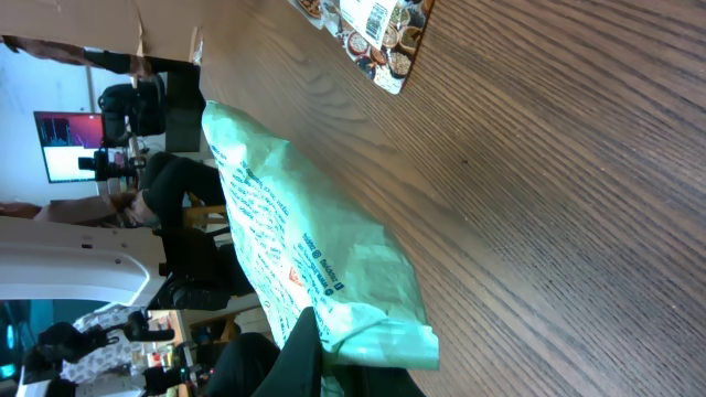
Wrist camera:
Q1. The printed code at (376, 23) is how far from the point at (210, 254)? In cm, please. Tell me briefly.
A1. Between the point at (210, 254) and the printed code at (376, 23), the distance is 28.9 cm.

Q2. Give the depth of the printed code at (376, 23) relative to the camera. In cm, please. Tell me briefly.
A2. Relative to the camera, the printed code at (376, 23) sits at a depth of 25.6 cm.

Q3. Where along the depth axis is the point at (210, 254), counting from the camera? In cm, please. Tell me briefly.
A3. The point at (210, 254) is at a depth of 39.2 cm.

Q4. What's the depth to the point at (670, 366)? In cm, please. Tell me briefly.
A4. From the viewpoint of this photo, the point at (670, 366) is 15.5 cm away.

